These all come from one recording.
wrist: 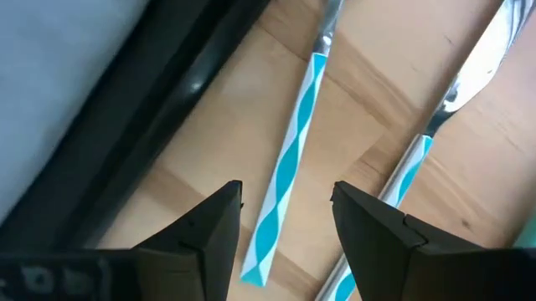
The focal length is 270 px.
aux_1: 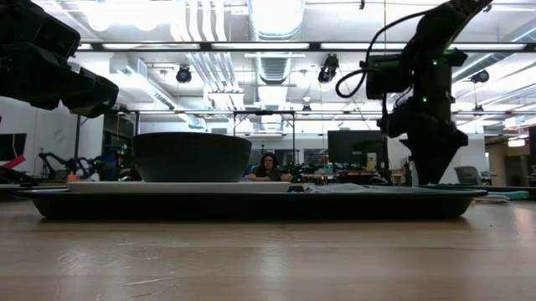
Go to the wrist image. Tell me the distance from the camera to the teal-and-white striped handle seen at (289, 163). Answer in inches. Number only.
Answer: 5.2
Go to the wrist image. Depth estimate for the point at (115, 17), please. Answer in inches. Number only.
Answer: 4.6
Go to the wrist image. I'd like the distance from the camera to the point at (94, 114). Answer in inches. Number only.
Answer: 5.1
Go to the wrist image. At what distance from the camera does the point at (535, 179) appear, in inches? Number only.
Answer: 5.2
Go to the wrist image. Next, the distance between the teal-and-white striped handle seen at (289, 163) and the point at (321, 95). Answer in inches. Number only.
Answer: 1.4
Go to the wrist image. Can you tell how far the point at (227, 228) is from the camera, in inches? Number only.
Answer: 3.3
